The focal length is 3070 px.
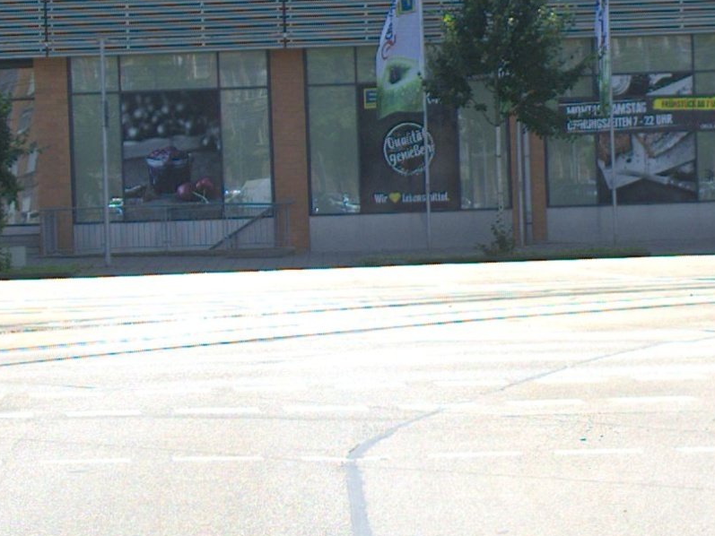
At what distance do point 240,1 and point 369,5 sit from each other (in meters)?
2.87

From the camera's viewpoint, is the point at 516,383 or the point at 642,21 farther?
the point at 642,21

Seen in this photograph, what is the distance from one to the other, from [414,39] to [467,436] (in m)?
49.8

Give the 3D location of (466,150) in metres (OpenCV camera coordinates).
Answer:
(2.46, -2.65, 69.58)

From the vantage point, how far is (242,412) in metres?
19.3

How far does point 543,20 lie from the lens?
60804mm

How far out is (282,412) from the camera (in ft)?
63.6

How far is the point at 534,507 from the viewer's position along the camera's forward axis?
46.1 feet

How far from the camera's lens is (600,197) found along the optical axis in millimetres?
69575

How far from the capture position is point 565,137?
6948 cm

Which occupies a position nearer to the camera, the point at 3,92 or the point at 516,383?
the point at 516,383

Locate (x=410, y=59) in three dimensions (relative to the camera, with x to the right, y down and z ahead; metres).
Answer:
(1.15, -4.54, 67.37)

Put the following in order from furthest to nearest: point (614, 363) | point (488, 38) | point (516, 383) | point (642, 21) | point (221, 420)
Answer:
point (642, 21) > point (488, 38) > point (614, 363) > point (516, 383) > point (221, 420)

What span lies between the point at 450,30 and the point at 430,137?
2490 mm

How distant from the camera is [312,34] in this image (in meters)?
69.0

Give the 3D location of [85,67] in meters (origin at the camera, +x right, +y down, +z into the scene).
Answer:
(-6.16, -4.53, 69.60)

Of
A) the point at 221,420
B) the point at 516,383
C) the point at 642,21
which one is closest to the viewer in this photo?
the point at 221,420

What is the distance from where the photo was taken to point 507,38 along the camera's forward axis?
6039 centimetres

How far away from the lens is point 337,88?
69.6 m

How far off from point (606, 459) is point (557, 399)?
362 centimetres

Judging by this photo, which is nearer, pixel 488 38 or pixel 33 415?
pixel 33 415

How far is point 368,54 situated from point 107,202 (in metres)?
6.81

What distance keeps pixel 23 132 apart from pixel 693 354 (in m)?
37.6
